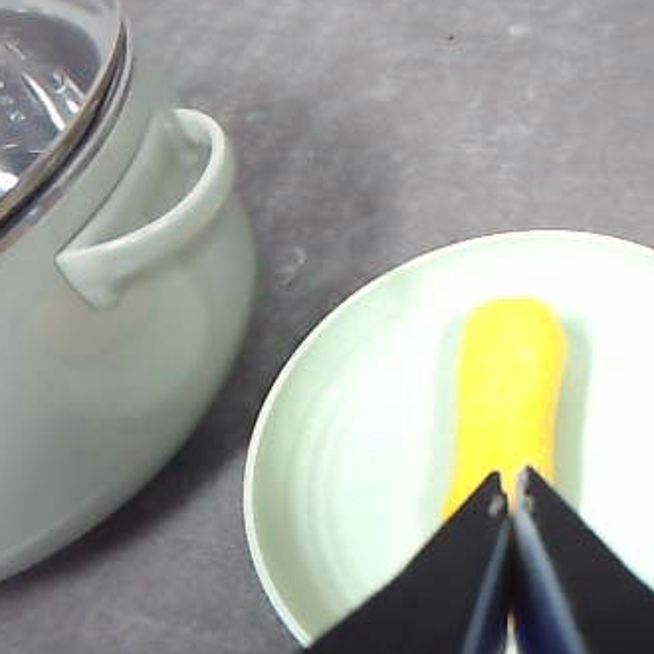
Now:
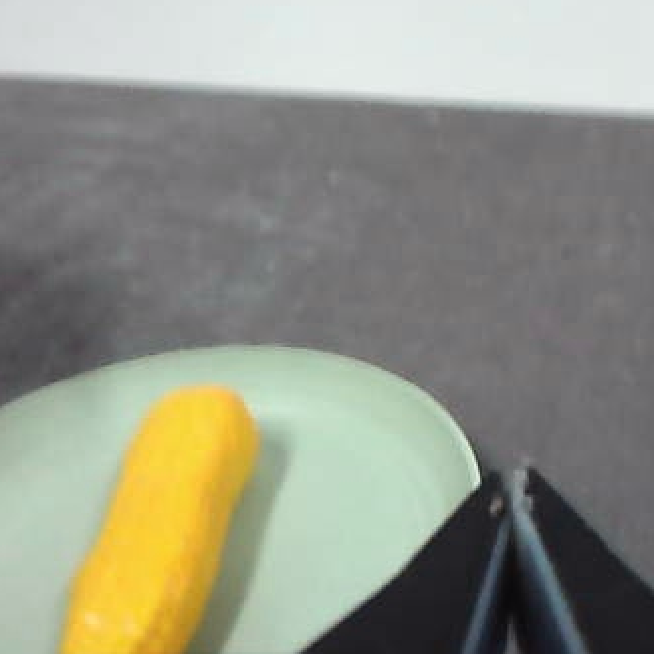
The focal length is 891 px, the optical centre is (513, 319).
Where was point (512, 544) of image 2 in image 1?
on the gripper
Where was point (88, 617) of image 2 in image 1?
hidden
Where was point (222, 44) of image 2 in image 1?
out of view
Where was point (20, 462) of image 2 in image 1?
[356, 357]
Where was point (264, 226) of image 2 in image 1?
[514, 35]
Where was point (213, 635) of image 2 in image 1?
hidden
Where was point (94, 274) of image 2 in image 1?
[361, 112]
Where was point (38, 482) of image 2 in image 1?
[374, 376]
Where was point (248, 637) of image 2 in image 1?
hidden
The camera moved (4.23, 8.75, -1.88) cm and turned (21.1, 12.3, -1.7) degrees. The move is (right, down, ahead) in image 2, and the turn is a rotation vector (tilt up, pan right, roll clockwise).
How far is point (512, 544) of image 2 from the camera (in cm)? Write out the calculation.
In image 1: it moves with the camera, so can't triangulate
Depth ≈ 11.2 cm
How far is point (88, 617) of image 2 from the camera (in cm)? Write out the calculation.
In image 1: hidden, so can't triangulate
Depth ≈ 24.6 cm
